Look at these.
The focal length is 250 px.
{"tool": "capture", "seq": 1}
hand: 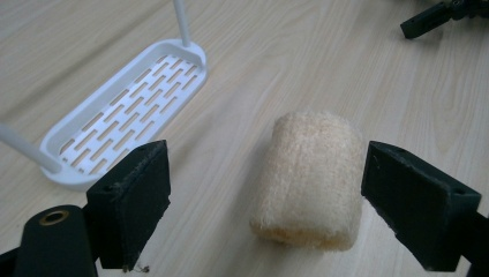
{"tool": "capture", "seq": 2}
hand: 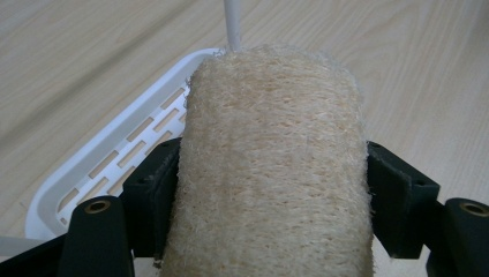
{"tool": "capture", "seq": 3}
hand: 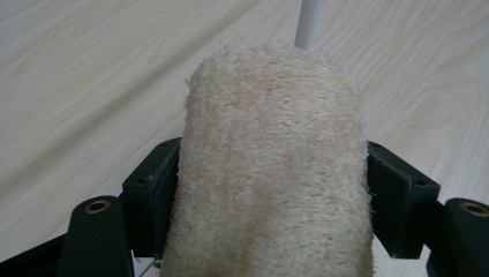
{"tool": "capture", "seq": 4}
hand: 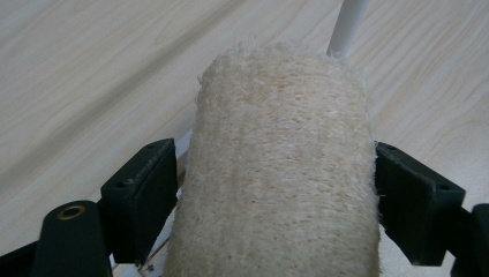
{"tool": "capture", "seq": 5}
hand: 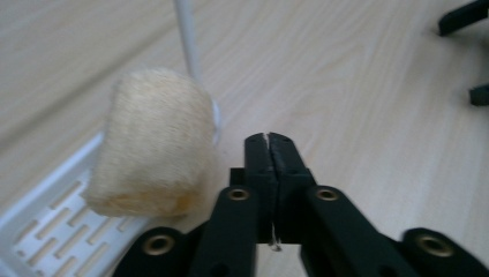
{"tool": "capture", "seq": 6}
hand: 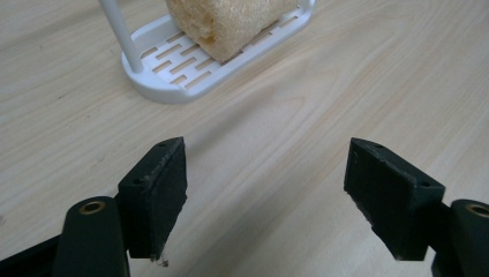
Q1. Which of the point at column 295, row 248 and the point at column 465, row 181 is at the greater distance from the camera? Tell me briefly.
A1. It would be the point at column 465, row 181.

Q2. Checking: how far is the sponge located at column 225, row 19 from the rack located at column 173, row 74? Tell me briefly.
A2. Looks like 2.1 inches.

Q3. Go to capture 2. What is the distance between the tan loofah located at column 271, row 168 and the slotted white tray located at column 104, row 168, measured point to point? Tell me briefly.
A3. approx 5.6 inches

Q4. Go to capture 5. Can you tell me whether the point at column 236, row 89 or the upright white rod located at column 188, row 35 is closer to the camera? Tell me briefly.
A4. The upright white rod located at column 188, row 35 is in front.

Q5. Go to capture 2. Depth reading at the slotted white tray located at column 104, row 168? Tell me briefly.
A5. Somewhere near 6.3 inches.

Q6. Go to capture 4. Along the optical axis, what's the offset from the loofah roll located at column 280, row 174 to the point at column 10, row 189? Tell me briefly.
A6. The point at column 10, row 189 sits 2.7 inches further back.

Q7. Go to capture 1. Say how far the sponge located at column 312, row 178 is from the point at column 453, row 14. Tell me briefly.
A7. ~10.1 inches

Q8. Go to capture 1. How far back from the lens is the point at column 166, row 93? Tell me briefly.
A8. About 9.2 inches from the camera.

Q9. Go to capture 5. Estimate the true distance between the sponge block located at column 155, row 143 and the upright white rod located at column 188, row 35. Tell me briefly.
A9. roughly 2.5 inches

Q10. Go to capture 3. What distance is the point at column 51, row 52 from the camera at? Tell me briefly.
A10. Depth: 7.5 inches.

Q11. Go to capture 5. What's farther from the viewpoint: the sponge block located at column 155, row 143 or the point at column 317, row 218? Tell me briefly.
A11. It's the sponge block located at column 155, row 143.

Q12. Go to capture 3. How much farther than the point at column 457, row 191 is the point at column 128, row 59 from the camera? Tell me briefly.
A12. Looks like 1.8 inches.

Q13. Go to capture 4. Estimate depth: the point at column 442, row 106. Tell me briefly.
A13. Roughly 5.2 inches from the viewpoint.

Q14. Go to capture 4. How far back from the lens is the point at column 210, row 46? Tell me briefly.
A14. 6.1 inches, roughly.

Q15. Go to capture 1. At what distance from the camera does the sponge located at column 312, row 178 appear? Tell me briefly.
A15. I'd say 5.2 inches.

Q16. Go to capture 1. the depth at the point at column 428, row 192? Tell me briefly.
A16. 2.6 inches or so.

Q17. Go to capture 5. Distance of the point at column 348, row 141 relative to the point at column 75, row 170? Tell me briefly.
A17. I'd say 7.9 inches.

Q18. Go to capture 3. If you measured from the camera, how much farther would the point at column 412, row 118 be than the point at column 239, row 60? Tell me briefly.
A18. 3.9 inches.

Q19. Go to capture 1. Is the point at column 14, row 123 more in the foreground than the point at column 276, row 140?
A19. no

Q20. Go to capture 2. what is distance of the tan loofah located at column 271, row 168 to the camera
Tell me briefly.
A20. Roughly 2.1 inches.

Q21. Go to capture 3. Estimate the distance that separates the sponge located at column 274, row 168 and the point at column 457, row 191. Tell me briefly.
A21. Somewhere around 5.7 inches.

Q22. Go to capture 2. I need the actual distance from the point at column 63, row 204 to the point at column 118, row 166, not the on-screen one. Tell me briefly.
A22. About 1.5 inches.

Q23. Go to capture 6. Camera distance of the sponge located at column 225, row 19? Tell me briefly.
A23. 6.2 inches, roughly.

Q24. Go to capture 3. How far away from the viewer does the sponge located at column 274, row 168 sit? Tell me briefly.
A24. Somewhere near 2.1 inches.

